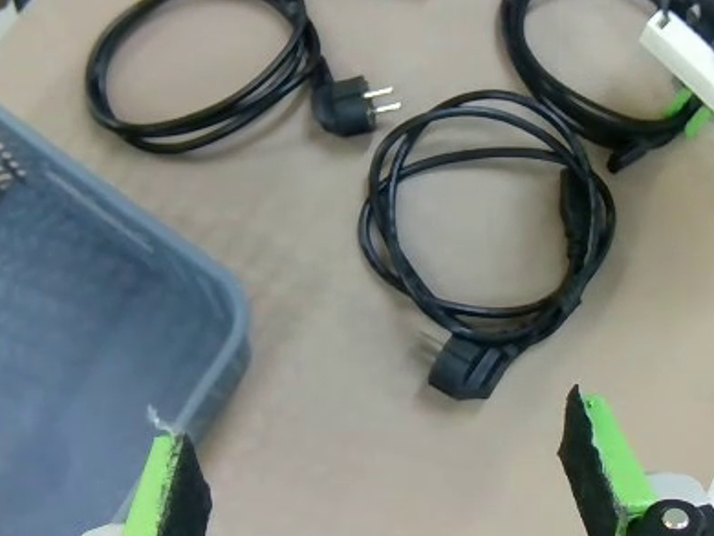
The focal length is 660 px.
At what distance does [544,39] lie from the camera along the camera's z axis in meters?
0.452

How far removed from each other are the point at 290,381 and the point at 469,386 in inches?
4.16

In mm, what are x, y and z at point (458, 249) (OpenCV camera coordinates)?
(63, -11, 412)

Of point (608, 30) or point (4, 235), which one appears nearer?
point (4, 235)

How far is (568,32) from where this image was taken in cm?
45.5

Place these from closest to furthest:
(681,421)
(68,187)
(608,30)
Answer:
(68,187), (681,421), (608,30)

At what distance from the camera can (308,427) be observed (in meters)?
0.384

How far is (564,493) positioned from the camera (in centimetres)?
38.0

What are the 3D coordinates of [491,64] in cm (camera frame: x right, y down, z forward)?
(9.3, -14.3, 44.4)

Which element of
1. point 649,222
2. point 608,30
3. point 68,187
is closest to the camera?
point 68,187

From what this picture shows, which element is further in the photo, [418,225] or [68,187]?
[418,225]

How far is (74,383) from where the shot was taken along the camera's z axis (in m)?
0.381

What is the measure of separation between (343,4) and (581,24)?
17.8 cm

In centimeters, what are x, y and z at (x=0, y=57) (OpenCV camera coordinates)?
(-26.8, -15.6, 43.1)

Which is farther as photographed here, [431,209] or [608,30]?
[608,30]

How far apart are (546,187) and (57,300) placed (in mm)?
325

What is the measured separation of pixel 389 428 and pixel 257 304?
0.109 metres

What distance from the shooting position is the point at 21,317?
0.387 m

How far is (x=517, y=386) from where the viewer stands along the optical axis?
395 mm

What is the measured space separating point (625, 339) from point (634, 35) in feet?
0.773

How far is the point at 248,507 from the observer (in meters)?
0.372

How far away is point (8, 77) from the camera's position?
16.82 inches

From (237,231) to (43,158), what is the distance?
0.139 meters
